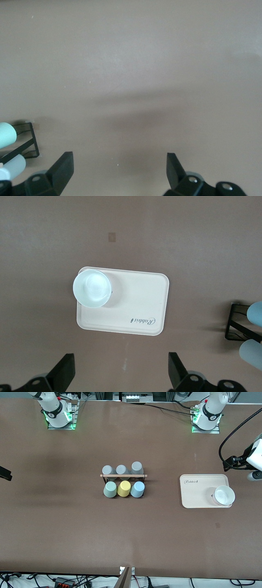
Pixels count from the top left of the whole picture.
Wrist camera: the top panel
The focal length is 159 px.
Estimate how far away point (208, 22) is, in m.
0.529
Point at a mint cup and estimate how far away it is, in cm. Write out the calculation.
Pixel: (6, 134)
Opposite edges: (8, 123), (8, 145)
Apparent size = 145 − 123 = 22 px
Physical size ≈ 6.5 cm
Distance = focal length × physical size / apparent size = 159 × 6.5 / 22 = 47.0 cm
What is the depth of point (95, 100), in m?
0.557
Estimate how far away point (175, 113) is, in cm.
57.4
